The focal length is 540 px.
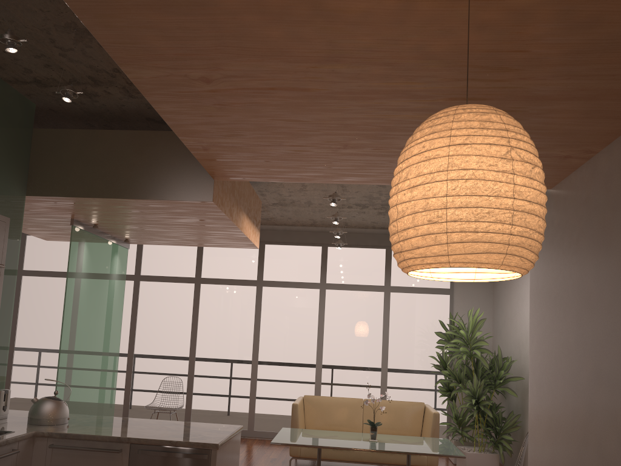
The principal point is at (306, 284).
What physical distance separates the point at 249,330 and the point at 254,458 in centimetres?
221

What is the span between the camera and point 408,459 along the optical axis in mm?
5524

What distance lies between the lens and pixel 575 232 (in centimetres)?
354

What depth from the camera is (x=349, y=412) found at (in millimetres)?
7063

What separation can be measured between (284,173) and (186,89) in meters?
1.36

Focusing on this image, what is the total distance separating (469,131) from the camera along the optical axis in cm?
131

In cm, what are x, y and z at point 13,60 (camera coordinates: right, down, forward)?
(-204, -157, 373)

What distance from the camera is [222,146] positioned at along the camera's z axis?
11.5 ft

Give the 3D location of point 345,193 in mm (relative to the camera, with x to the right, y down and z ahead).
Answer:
(487, -1132, 6605)

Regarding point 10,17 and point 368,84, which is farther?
point 10,17

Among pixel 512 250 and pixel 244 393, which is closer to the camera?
pixel 512 250

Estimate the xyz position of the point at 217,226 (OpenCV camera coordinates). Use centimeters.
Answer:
(-86, -57, 517)

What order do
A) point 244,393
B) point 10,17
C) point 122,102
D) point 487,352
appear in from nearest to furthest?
point 10,17
point 122,102
point 487,352
point 244,393

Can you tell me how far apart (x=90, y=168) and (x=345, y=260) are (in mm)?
4855

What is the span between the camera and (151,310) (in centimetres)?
873

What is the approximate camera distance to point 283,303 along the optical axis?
8557 millimetres

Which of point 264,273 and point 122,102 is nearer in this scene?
point 122,102

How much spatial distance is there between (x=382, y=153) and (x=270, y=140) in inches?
28.5

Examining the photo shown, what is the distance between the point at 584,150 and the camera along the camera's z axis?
3227mm

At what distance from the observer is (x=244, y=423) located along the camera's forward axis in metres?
8.40

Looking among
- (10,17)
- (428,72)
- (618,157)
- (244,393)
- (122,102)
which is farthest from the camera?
(244,393)

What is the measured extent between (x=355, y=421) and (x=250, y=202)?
3.23 m

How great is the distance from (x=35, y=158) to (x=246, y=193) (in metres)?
1.96
